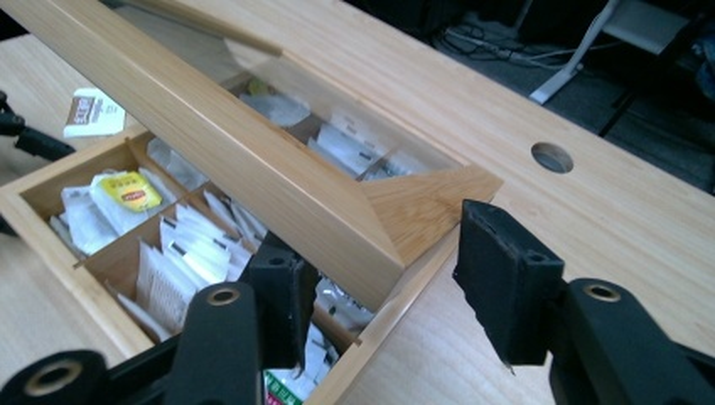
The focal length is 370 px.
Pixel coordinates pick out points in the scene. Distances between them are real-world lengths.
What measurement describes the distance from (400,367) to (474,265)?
0.198 metres

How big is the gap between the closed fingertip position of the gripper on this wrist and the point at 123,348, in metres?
0.147

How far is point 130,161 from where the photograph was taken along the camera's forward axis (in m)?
0.257

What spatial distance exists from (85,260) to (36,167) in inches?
7.37

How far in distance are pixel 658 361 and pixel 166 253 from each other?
0.222m

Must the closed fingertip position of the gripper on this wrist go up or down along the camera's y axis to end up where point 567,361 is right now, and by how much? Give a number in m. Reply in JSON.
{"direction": "down", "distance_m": 0.020}

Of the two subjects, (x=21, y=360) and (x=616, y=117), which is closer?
(x=21, y=360)

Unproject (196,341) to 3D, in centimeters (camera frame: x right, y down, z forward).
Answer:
(-2.5, 2.1, 5.6)

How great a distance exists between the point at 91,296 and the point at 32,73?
0.338 m

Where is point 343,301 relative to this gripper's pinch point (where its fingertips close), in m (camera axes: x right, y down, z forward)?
(-0.016, 0.047, 0.096)

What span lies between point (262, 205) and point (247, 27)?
49.0cm

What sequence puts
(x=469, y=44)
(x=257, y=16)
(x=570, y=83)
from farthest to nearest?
(x=469, y=44) > (x=570, y=83) > (x=257, y=16)

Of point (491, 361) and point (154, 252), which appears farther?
point (491, 361)

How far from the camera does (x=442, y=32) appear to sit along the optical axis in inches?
74.20

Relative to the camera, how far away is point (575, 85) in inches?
67.51

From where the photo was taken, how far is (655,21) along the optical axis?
1.461 metres

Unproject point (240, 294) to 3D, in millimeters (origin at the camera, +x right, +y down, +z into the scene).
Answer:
(-21, 17, 68)

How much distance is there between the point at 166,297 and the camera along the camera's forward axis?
0.207 metres

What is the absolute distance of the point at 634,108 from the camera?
1657 mm

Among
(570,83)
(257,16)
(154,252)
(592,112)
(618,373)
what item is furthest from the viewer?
(570,83)

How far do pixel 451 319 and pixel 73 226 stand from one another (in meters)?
0.265

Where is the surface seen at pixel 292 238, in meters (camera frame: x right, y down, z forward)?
(-0.013, 0.007, 0.078)

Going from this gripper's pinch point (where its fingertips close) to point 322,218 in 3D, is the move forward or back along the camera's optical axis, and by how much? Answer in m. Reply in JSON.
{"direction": "back", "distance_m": 0.039}

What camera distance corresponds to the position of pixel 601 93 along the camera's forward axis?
1.701 m

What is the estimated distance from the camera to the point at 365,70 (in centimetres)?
46.6

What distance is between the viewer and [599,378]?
53mm

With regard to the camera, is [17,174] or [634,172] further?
[634,172]
